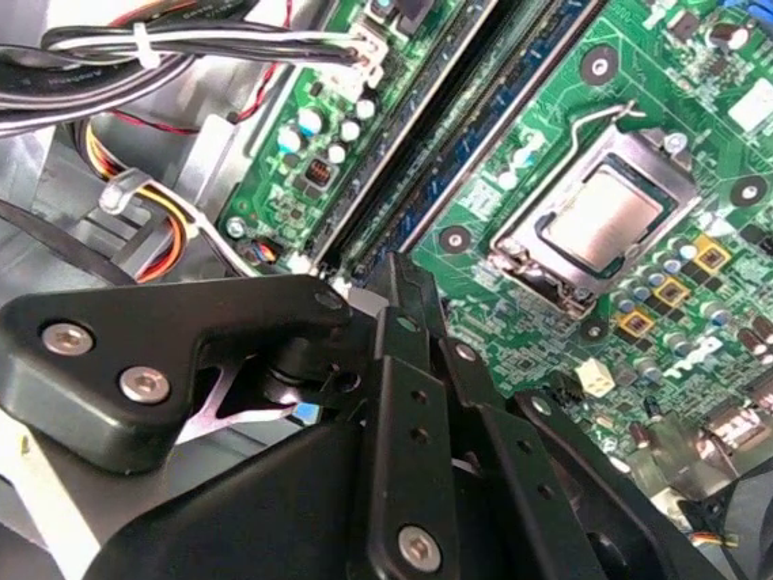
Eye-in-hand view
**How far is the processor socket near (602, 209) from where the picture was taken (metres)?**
approximately 0.193 metres

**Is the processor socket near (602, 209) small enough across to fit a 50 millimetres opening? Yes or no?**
no

